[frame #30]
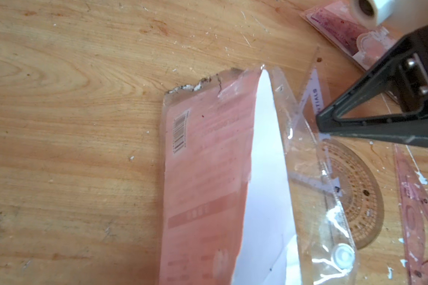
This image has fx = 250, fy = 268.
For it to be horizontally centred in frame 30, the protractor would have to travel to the left.
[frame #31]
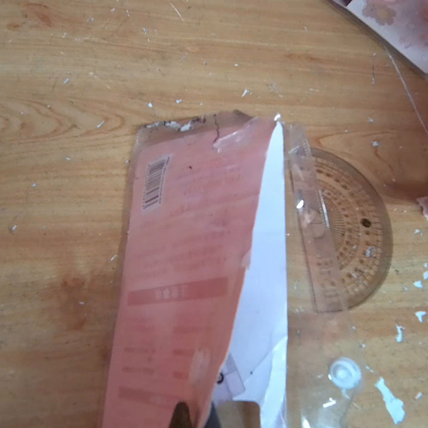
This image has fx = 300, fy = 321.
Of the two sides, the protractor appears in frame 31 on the right.
